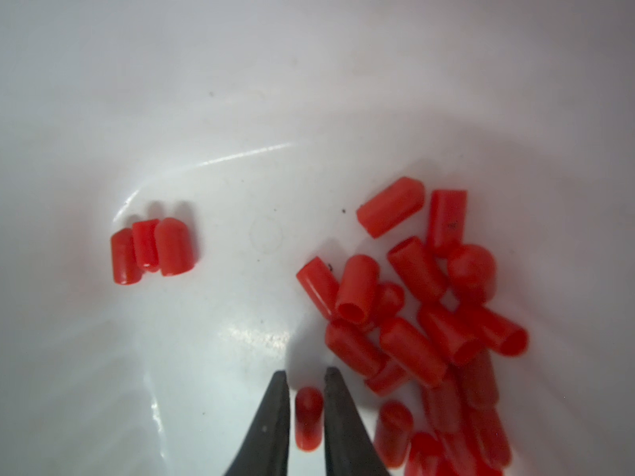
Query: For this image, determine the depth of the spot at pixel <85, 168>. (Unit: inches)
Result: 3.2 inches.
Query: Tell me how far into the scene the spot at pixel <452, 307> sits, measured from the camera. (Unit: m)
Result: 0.082 metres.
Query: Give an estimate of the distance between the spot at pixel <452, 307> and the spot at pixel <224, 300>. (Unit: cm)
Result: 7.8 centimetres.
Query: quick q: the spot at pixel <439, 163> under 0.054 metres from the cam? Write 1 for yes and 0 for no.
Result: 0
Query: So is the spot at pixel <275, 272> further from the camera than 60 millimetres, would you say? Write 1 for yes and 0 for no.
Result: 1
